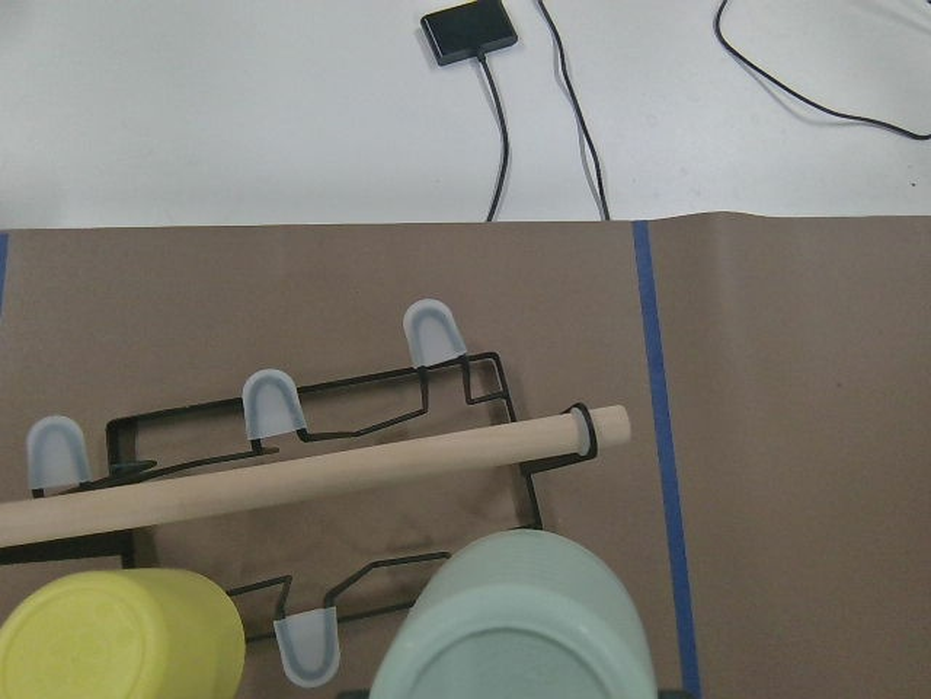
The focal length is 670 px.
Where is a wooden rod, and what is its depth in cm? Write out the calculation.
Position in the image: (293, 482)
Edges: (288, 460), (295, 501)
Apparent size = sqrt((295 - 288)^2 + (501 - 460)^2) = 42 px
Physical size ≈ 1.3 cm
Depth = focal length * physical size / apparent size = 670 * 1.3 / 42 = 20.7 cm
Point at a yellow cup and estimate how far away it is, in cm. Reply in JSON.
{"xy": [118, 641], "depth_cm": 22.3}
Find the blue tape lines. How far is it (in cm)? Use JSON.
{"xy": [664, 439], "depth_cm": 41.7}
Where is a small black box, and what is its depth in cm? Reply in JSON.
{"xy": [469, 32], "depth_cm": 57.8}
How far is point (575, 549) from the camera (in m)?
0.16
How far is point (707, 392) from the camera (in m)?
0.42
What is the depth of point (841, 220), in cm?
45.8
